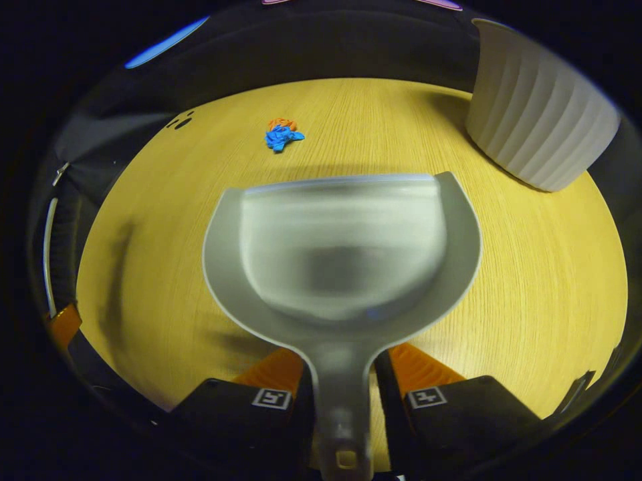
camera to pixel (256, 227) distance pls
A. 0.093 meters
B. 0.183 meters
B.
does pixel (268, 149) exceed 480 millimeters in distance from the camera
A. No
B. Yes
A.
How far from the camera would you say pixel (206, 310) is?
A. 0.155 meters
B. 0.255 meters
A.
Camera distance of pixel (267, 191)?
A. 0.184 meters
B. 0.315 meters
A.
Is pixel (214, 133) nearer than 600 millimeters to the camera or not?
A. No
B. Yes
B.
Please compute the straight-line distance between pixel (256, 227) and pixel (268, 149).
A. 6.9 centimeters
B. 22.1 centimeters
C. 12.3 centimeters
C.
